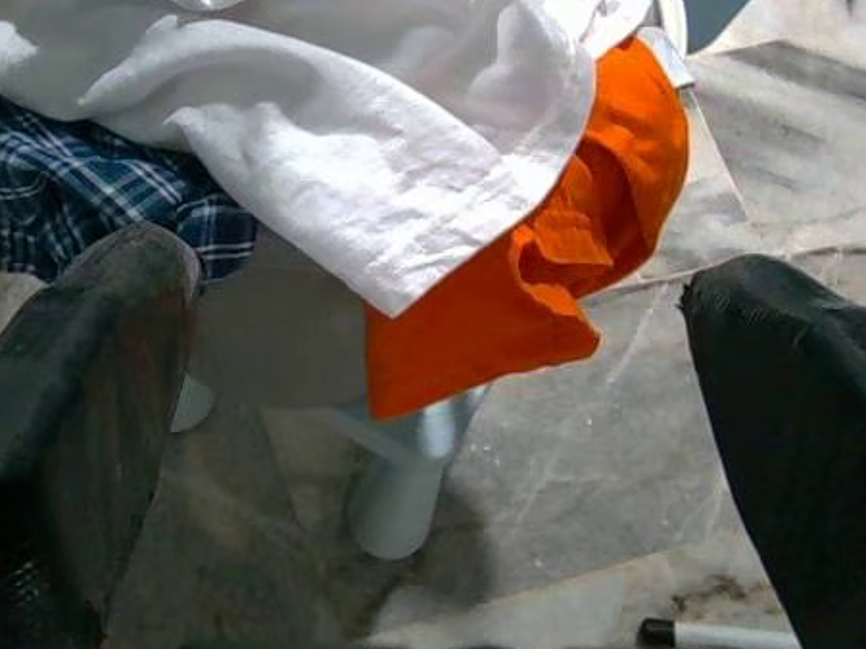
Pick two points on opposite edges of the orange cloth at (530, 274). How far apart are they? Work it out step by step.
Real span ≈ 16.9 cm
Edge pixels: (396, 416), (685, 113)
Span in pixels = √((685 - 396)² + (416 - 113)²) = 419 px
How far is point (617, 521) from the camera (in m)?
0.820
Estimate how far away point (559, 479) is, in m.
0.834
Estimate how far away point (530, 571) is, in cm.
78.3
